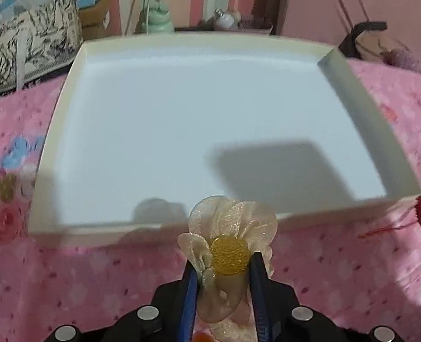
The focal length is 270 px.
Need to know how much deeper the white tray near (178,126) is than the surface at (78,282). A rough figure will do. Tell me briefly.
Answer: About 0.09 m further away.
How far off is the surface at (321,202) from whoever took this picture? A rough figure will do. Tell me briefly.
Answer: The camera is 0.22 m from the surface at (321,202).
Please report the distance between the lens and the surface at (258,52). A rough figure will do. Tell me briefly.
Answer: I'd estimate 0.32 m.
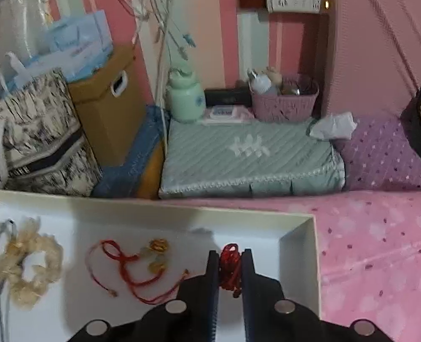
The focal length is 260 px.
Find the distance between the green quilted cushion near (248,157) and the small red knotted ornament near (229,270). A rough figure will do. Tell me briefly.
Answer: Looks like 0.56 m.
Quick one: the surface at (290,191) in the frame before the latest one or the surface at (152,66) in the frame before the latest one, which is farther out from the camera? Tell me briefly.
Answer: The surface at (152,66) in the frame before the latest one is further.
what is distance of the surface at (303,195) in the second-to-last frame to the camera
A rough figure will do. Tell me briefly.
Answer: Around 0.22 m.
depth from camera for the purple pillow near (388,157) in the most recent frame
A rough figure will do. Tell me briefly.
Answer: The purple pillow near (388,157) in the most recent frame sits about 0.53 m away.
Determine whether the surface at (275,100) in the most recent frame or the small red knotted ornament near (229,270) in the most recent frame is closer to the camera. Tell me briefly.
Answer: The small red knotted ornament near (229,270) in the most recent frame is closer.
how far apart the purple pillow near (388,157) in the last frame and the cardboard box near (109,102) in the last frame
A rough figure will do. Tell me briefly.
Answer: 0.70 m or so.
